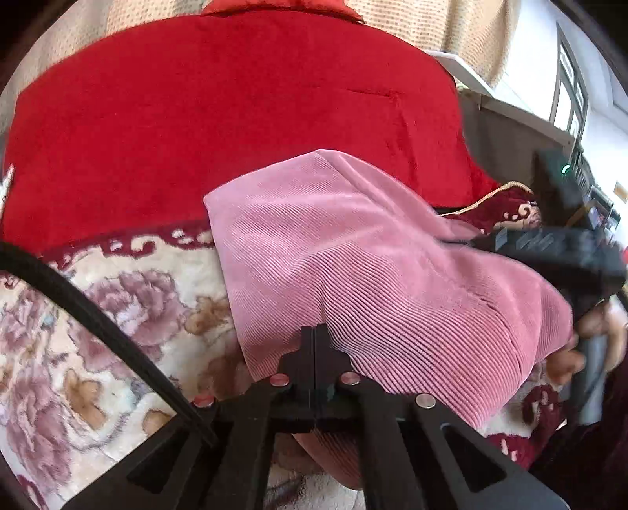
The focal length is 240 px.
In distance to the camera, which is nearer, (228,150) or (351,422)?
(351,422)

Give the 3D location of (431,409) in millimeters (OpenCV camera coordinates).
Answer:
(38, 45, 61)

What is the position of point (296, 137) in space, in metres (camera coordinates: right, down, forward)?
(-0.028, -0.234, 0.382)

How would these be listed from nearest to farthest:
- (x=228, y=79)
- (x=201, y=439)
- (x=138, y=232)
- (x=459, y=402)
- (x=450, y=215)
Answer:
(x=201, y=439) → (x=459, y=402) → (x=138, y=232) → (x=228, y=79) → (x=450, y=215)

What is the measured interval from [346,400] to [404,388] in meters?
0.036

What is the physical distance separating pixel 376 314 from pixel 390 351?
0.022 m

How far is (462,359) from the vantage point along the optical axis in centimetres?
9.3

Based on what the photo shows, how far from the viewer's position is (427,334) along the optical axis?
0.353ft

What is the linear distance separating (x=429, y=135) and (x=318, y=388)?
0.605m

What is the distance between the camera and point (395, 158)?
435 millimetres

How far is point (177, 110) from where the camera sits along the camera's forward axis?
30.9 cm

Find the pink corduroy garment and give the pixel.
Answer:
(365, 254)

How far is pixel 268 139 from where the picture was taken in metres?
0.369

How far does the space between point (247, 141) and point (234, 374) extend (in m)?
0.360

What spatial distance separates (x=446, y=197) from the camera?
489 millimetres

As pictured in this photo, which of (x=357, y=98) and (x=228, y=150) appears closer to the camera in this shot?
(x=228, y=150)

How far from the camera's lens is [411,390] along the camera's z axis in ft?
0.297

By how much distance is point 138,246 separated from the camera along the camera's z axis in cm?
25.0
